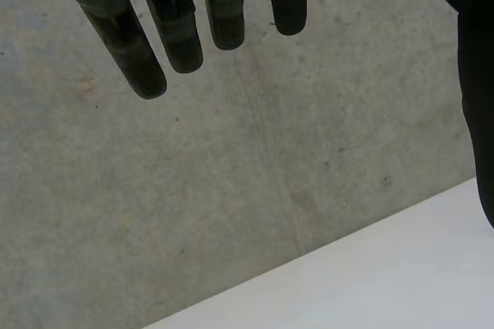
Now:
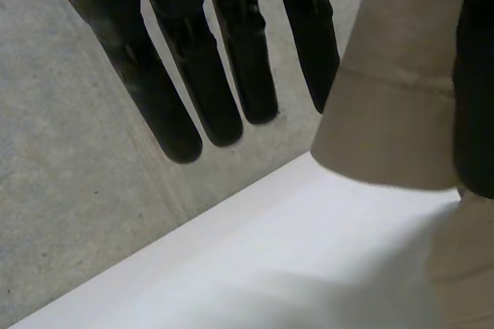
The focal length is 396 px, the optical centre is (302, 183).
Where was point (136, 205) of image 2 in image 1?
[275, 240]
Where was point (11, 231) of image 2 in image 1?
[205, 249]
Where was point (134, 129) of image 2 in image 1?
[281, 189]
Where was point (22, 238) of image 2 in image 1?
[210, 253]
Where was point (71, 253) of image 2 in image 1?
[234, 265]
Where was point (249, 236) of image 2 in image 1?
[341, 297]
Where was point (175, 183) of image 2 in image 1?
[301, 227]
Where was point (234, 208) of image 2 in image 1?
[338, 257]
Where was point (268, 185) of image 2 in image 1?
[364, 241]
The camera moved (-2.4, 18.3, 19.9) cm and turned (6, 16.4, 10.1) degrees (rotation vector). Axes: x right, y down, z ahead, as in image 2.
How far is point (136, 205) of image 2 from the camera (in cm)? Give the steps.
Same point in image 1: (275, 240)
Lens distortion: small
Without the rotation = (275, 240) rotated by (-6, -16.4, -10.1) degrees = (170, 303)
Parallax in y = 303 - 205 = 98 px
Pixels from centre = 303 - 183 = 120 px
Depth = (focal length * move down - pixels from centre * move ahead) / parallax = (396 * 18.3 - 120 * 19.9) / 98 = (7246.8 - 2388) / 98 = 4858.8 / 98 = 49.6 cm
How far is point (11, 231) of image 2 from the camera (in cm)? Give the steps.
Same point in image 1: (205, 249)
Lens distortion: small
Without the rotation = (205, 249) rotated by (-6, -16.4, -10.1) degrees = (88, 333)
Parallax in y = 333 - 231 = 102 px
Pixels from centre = 333 - 183 = 150 px
Depth = (focal length * move down - pixels from centre * move ahead) / parallax = (396 * 18.3 - 150 * 19.9) / 102 = (7246.8 - 2985) / 102 = 4261.8 / 102 = 41.8 cm
